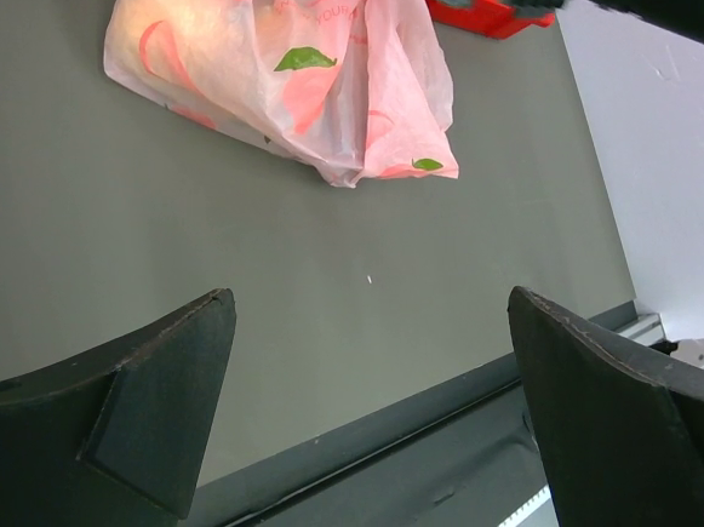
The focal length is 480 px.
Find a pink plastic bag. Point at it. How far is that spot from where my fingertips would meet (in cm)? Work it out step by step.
Where the fingertips would meet: pixel (370, 298), depth ≈ 14.9 cm
Pink plastic bag: pixel (301, 43), depth ≈ 33.1 cm
Ahead = object depth − fingertip depth = 33.1 − 14.9 = 18.2 cm
Right of the fingertips ≈ -4.7 cm
Down from the fingertips ≈ -15.5 cm
Straight-line distance = √(ahead² + right² + down²) = √(18.2² + (-4.7)² + (-15.5)²) = 24.4 cm
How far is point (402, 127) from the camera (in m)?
0.372
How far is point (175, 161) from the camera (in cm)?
36.6
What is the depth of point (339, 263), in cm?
44.1
